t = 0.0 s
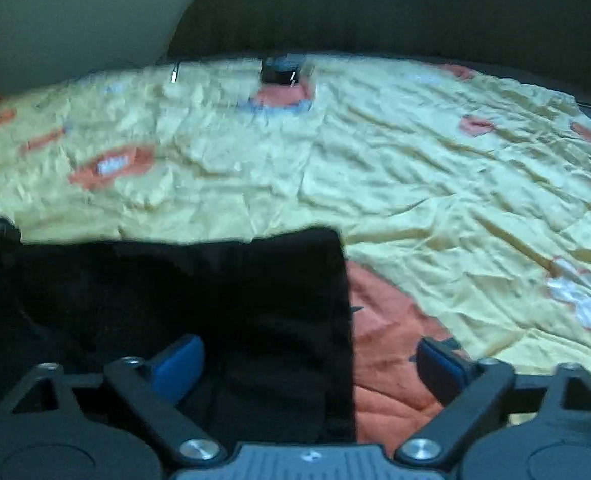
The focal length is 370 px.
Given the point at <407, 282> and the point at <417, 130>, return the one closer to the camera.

The point at <407, 282>.

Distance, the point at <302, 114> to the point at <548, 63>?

Approx. 1.249 metres.

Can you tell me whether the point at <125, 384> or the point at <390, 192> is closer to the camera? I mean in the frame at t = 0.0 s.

The point at <125, 384>.

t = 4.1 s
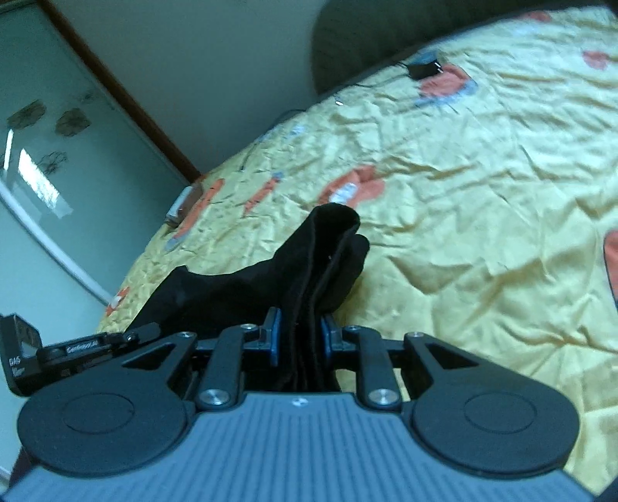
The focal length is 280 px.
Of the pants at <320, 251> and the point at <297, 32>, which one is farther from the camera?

The point at <297, 32>.

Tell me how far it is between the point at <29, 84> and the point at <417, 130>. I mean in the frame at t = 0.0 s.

Approx. 1.359 metres.

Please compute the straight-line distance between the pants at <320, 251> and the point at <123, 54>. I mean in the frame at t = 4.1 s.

Approx. 1.497 metres.

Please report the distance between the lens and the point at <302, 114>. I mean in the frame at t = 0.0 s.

Approx. 0.444 metres.

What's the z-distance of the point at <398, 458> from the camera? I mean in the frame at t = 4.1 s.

Approx. 0.038 metres.

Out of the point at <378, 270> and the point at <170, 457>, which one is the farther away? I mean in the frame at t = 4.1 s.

The point at <378, 270>.

